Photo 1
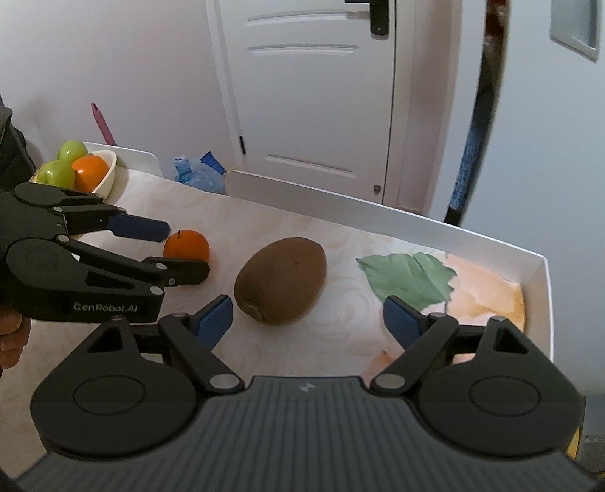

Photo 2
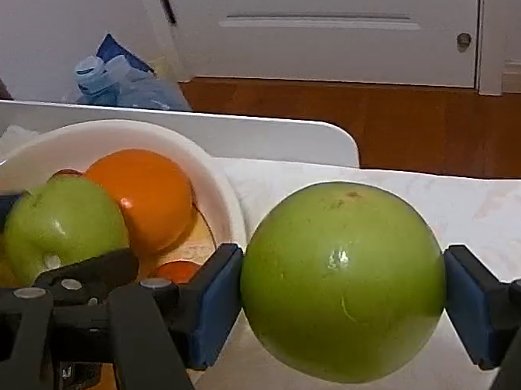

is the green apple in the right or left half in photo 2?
right
